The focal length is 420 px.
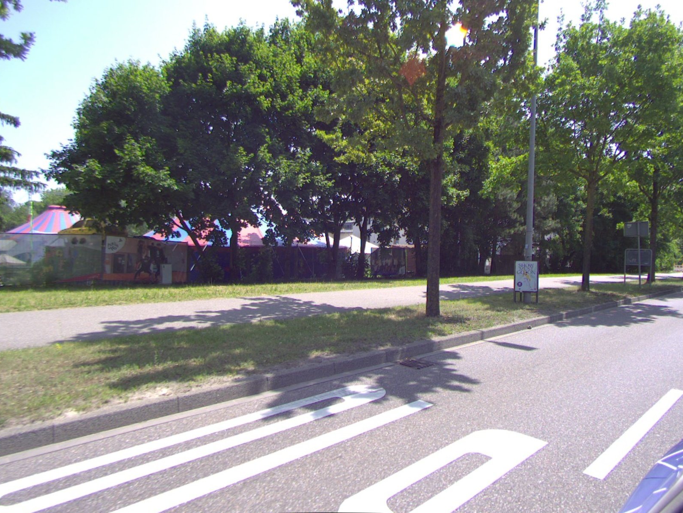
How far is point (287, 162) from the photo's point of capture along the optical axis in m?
16.5

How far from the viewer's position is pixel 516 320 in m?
9.05

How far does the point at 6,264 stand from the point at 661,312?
20399 mm

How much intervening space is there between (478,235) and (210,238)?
19.7 meters

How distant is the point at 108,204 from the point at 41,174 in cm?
243

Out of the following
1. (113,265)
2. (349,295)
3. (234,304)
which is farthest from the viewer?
(113,265)

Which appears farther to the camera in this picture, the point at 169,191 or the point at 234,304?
the point at 169,191

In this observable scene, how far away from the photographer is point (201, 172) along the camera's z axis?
16124 mm

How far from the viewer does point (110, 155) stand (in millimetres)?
17449

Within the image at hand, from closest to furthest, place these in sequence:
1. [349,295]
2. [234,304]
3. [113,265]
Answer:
[234,304] < [349,295] < [113,265]

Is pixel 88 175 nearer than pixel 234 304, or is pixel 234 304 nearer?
pixel 234 304

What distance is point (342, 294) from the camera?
12266 millimetres

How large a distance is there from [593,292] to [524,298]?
12.7 ft

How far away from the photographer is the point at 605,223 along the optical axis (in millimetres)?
38470

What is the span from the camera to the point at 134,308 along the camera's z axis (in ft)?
28.3

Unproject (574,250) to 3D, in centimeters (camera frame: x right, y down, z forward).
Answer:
(2213, -57, 4090)

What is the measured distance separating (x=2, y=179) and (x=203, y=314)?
957 cm

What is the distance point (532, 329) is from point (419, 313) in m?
2.25

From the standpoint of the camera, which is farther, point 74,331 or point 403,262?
point 403,262

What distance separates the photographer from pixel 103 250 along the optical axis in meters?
16.8

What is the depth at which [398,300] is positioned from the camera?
1168 centimetres

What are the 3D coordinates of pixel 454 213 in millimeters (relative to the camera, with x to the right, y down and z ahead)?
(7247, -2673, 27305)

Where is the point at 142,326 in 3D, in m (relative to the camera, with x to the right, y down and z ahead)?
(-3.36, 1.14, 7.10)
